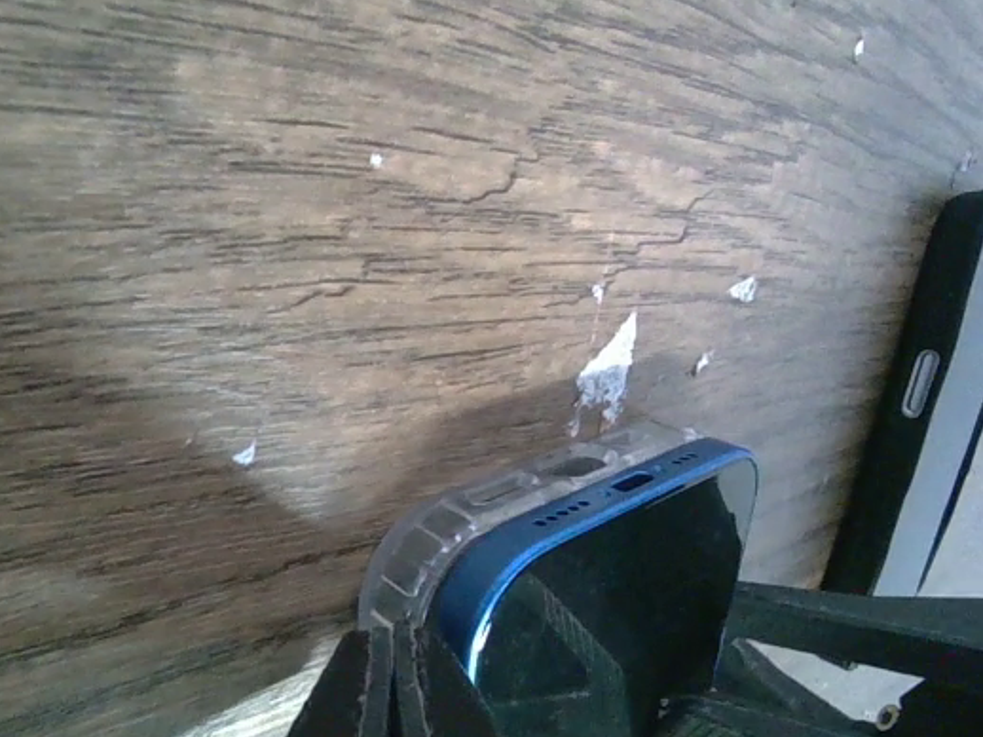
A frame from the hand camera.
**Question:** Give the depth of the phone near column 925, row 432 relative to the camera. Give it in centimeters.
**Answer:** approximately 21.0 cm

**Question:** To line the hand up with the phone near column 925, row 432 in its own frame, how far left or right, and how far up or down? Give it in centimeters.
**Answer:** right 15.3 cm / down 2.5 cm

